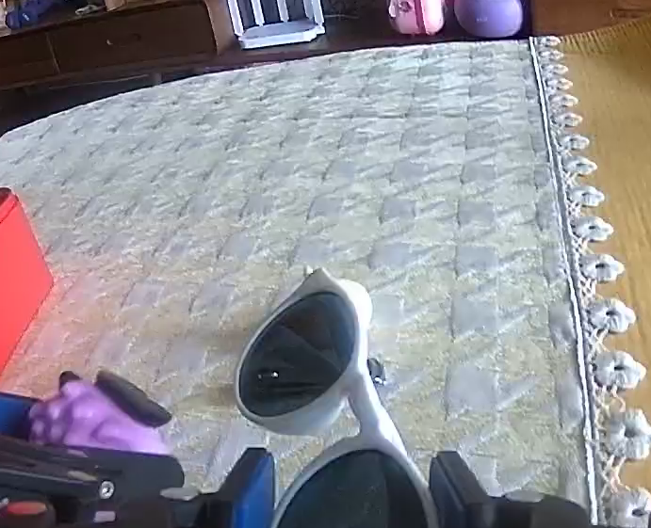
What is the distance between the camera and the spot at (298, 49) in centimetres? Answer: 183.0 centimeters
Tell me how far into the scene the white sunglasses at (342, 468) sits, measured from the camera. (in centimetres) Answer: 13.3 centimeters
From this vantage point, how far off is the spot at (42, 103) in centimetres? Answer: 233.1 centimeters
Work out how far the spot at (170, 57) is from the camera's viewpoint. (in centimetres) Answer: 191.7 centimeters
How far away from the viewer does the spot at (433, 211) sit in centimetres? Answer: 38.6 centimeters
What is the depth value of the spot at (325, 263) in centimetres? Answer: 36.4 centimeters
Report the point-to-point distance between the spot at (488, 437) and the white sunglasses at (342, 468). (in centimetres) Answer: 13.0 centimeters
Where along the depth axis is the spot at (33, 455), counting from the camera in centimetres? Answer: 15.8 centimeters
